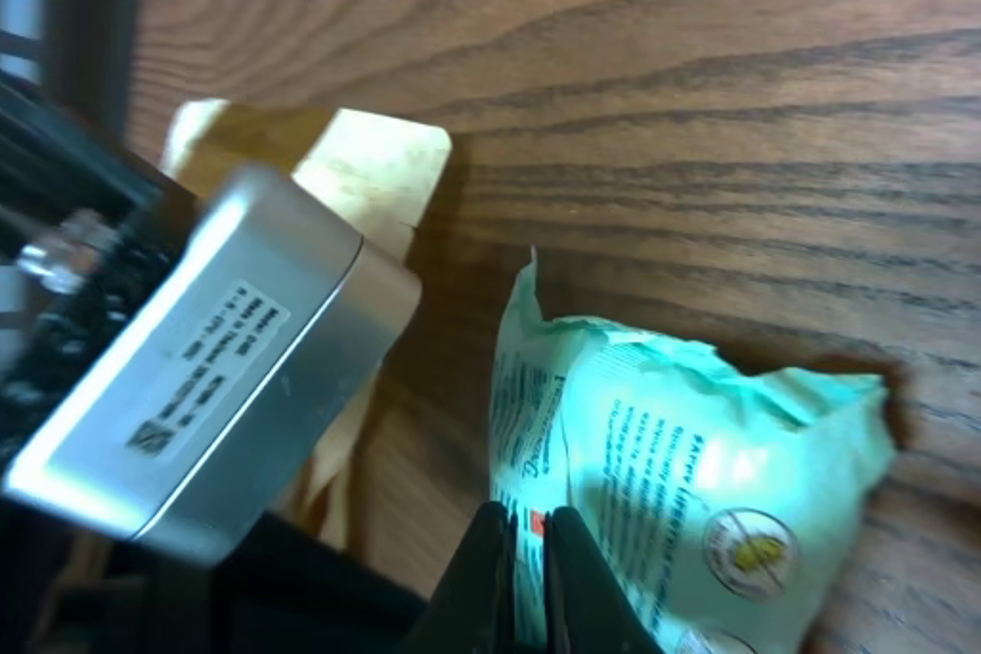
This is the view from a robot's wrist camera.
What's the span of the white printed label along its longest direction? The true length of the white printed label, not its pixel size, is 0.9 in.
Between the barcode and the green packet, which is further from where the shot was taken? Looking at the green packet and the barcode, the one further back is the green packet.
